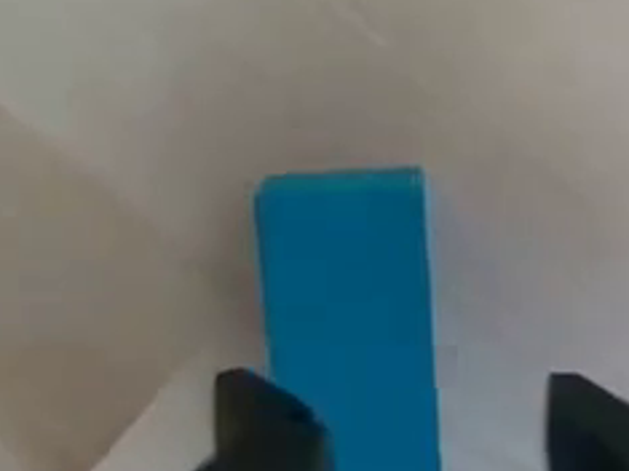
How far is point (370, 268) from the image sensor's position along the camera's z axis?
10.4 centimetres

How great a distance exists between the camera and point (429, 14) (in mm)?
128

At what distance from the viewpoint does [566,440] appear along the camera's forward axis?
3.78 inches

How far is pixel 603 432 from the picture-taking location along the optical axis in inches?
3.34

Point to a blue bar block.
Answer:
(349, 392)

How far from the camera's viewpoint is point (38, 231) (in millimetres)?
143

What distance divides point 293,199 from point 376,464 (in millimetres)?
33

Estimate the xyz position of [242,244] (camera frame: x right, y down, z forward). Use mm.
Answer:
(-11, 2, 139)

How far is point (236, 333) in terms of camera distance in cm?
14.3

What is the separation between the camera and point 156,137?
0.14 m

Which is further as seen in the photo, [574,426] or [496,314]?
[496,314]

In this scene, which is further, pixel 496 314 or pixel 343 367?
pixel 496 314

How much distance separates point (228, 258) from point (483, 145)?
0.143 feet

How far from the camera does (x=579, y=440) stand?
0.09 meters

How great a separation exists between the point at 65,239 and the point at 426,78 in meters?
0.06

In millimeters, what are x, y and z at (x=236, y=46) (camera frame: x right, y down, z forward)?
(-11, -28, 133)

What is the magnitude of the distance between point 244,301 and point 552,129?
55mm
